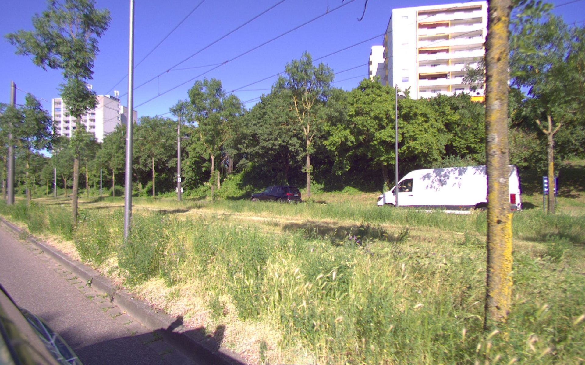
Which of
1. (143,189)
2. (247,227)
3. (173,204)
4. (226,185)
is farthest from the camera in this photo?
(143,189)

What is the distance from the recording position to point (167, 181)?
60.4 meters

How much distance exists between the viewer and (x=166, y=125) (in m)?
31.5

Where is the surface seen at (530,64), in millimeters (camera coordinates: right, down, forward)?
(1535, -724, 1926)

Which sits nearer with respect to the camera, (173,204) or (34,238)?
(34,238)

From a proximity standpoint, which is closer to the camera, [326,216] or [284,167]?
[326,216]

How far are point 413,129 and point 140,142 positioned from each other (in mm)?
24611

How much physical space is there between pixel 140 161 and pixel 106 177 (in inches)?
1009

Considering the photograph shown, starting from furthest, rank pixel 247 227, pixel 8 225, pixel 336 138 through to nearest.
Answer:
pixel 336 138 > pixel 8 225 > pixel 247 227

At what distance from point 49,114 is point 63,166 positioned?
38120 millimetres

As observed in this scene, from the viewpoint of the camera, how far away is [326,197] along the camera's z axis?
103ft

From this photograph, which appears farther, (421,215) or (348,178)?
(348,178)

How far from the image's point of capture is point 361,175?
34.0 meters

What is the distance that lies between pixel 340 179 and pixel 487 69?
3179 centimetres

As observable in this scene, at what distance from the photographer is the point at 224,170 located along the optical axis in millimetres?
52283

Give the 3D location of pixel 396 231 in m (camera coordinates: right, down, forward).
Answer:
(2.87, 1.29, 8.04)

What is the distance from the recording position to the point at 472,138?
27.2m

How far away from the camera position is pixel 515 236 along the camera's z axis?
747 cm

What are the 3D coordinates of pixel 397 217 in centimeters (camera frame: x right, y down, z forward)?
(376, 120, 1040)

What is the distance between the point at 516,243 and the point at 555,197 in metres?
6.88

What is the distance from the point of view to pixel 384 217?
10.8 meters

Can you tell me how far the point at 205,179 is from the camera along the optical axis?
5221cm

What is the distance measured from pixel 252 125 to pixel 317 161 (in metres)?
10.8
